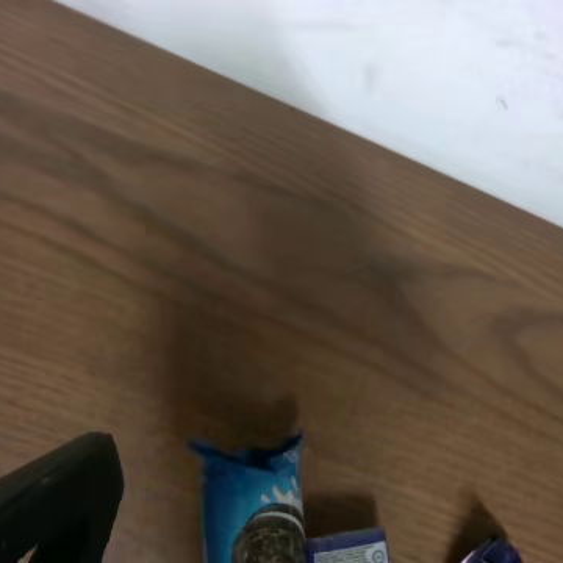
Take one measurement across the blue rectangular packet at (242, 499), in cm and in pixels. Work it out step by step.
Physical span ≈ 4.0 cm
Edge pixels: (204, 501), (301, 498)
Span in the image = sqrt((301 - 204)^2 + (501 - 498)^2) = 97 px
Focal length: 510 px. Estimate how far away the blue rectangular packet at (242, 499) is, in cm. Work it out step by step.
Distance = focal length * physical span / span in the image = 510 * 4.0 / 97 = 21.0 cm
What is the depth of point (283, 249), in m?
0.301
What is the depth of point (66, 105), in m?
0.294
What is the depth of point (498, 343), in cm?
32.1
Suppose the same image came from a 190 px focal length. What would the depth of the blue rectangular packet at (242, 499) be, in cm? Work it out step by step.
Distance = focal length * physical span / span in the image = 190 * 4.0 / 97 = 7.8 cm
